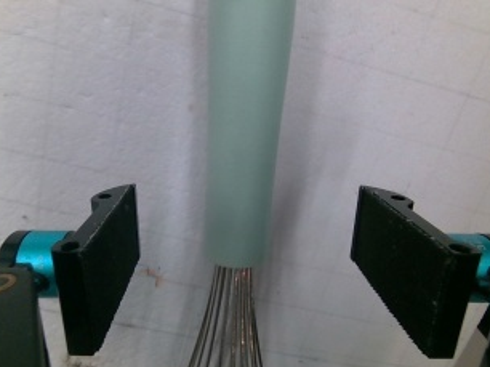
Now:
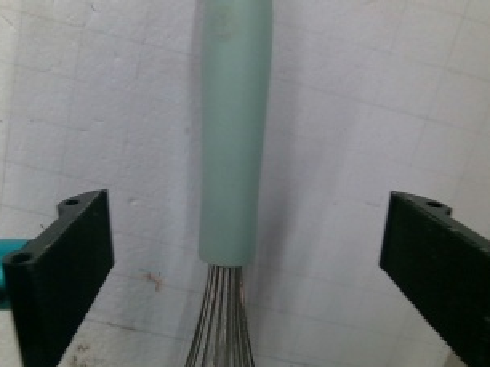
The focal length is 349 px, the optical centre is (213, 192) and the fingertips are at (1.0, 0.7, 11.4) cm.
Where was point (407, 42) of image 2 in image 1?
[454, 3]
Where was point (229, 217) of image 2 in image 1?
[240, 214]
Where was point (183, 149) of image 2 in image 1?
[186, 130]
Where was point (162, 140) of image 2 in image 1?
[161, 118]
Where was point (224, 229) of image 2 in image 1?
[235, 226]
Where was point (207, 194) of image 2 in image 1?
[214, 187]
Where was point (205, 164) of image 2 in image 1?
[214, 149]
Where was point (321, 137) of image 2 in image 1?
[345, 115]
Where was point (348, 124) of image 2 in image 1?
[377, 101]
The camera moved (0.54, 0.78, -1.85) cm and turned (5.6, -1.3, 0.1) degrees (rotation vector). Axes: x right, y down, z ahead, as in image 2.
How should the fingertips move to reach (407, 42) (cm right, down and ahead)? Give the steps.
Match in image 1: (454, 3)
Lens distortion: small
Corrected for the turn = (454, 3) rotated by (-5.6, 1.3, -0.1) degrees = (454, 42)
Parallax in x = 454 - 407 = 47 px
Pixels from centre = 454 - 213 = 241 px
Depth = (focal length * move right - pixels from centre * move ahead) / parallax = (349 * 0.54 - 241 * (-1.85)) / 47 = (188.46 - (-445.85)) / 47 = 634.31 / 47 = 13.5 cm
Right of the camera = (x - centre x) * depth / focal length = (407 - 213) * 13.5 / 349 = 7.5 cm
Down from the camera = (y - centre y) * depth / focal length = (42 - 192) * 13.5 / 349 = -5.8 cm
From the fingertips = (right, down, depth) - fingertips = (7.5, -5.8, 13.5) - (1.0, 0.7, 11.4) = (6.5, -6.5, 2.1) cm
Between the fingers? no
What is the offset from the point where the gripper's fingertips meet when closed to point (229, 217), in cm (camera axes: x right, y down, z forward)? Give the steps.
Match in image 1: (240, 214)
Lens distortion: small
Corrected for the turn = (240, 214) rotated by (-5.6, 1.3, -0.1) degrees = (248, 249)
Parallax in y = 249 - 217 = 32 px
Pixels from centre = 249 - 192 = 57 px
Depth = (focal length * move down - pixels from centre * move ahead) / parallax = (349 * 0.78 - 57 * (-1.85)) / 32 = (272.22 - (-105.45)) / 32 = 377.67 / 32 = 11.8 cm
Right of the camera = (x - centre x) * depth / focal length = (229 - 213) * 11.8 / 349 = 0.5 cm
Down from the camera = (y - centre y) * depth / focal length = (217 - 192) * 11.8 / 349 = 0.8 cm
From the fingertips = (right, down, depth) - fingertips = (0.5, 0.8, 11.8) - (1.0, 0.7, 11.4) = (-0.5, 0.1, 0.4) cm
Between the fingers? yes
